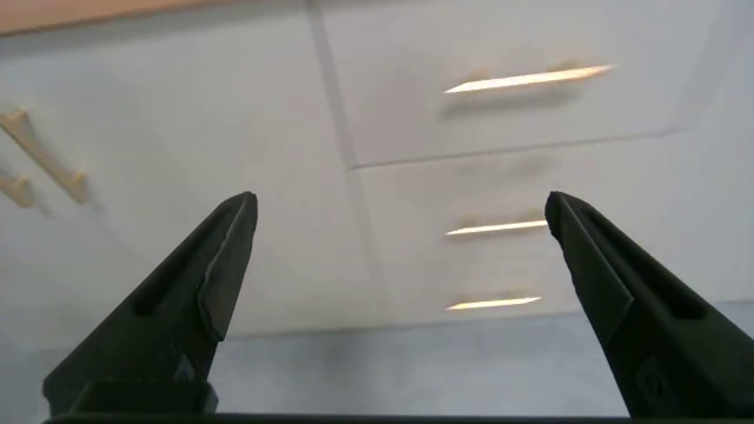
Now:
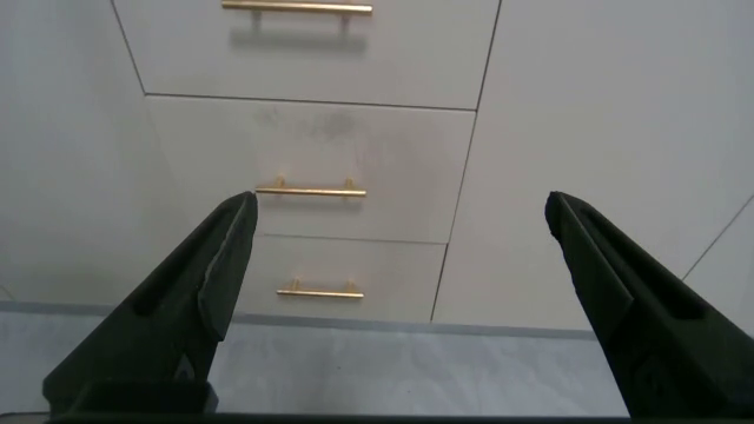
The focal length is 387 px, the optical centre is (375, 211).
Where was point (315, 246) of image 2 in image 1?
[489, 265]
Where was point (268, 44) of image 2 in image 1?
[481, 111]
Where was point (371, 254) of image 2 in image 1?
[542, 263]
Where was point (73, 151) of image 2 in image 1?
[283, 225]
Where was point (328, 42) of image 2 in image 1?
[539, 100]
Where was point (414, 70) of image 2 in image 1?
[618, 107]
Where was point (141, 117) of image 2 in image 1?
[351, 189]
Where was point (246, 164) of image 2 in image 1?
[440, 210]
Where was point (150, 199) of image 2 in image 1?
[344, 251]
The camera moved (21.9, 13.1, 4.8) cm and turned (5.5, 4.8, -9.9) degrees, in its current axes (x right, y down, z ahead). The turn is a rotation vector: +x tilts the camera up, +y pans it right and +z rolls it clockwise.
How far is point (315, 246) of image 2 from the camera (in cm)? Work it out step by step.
Same point in image 1: (489, 265)
Lens distortion: small
Without the rotation = (489, 265) rotated by (-5.5, -4.8, 9.9) degrees = (443, 318)
Disparity in x = 443 - 315 = 128 px
Pixels from centre = 443 - 375 = 68 px
Depth = (focal length * move right - pixels from centre * move ahead) / disparity = (387 * 21.9 - 68 * 4.8) / 128 = (8475.3 - 326.4) / 128 = 8148.9 / 128 = 63.7 cm
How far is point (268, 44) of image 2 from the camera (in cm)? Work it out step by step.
Same point in image 1: (481, 111)
Lens distortion: small
Without the rotation = (481, 111) rotated by (-5.5, -4.8, 9.9) degrees = (457, 167)
Disparity in x = 457 - 268 = 189 px
Pixels from centre = 457 - 375 = 82 px
Depth = (focal length * move right - pixels from centre * move ahead) / disparity = (387 * 21.9 - 82 * 4.8) / 189 = (8475.3 - 393.6) / 189 = 8081.7 / 189 = 42.8 cm
